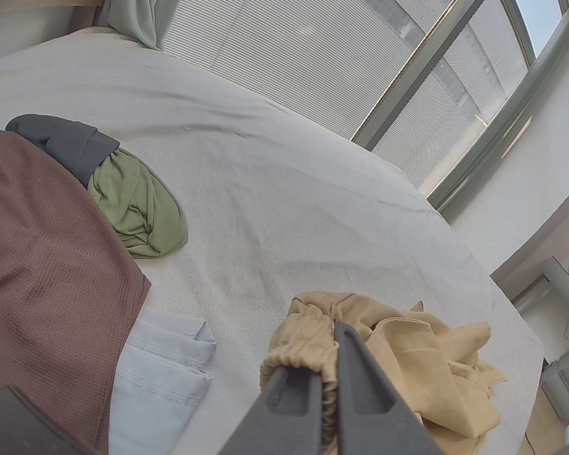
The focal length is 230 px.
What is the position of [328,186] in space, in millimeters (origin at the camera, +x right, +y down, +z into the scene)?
(116, -108, 597)

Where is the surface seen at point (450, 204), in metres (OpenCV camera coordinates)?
(1.510, -0.191, 1.765)

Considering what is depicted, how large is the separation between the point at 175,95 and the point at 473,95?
6.429 feet

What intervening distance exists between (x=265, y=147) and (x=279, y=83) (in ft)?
2.594

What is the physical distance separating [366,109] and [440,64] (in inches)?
23.20

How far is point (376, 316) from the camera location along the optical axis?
0.108m

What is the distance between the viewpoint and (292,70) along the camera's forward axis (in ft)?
3.544

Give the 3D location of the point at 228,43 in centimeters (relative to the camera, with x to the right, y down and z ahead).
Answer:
(-30.5, -87.9, 92.4)

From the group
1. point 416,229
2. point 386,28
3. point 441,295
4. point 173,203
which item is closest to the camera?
point 173,203

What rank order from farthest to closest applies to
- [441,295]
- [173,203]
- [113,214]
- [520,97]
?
[520,97]
[441,295]
[173,203]
[113,214]

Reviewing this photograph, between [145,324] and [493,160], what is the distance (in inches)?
93.49

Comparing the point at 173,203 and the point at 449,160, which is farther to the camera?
the point at 449,160

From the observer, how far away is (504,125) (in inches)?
49.35

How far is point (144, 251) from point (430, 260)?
2.213 ft

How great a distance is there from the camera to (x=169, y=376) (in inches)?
6.31

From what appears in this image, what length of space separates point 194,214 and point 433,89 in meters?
1.649

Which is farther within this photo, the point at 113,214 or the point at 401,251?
the point at 401,251

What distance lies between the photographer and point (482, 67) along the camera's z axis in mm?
1053

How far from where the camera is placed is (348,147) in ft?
3.670

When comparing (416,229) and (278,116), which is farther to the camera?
(278,116)

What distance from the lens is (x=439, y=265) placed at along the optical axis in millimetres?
599

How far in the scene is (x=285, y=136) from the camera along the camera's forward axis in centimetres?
72.5

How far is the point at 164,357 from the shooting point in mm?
171
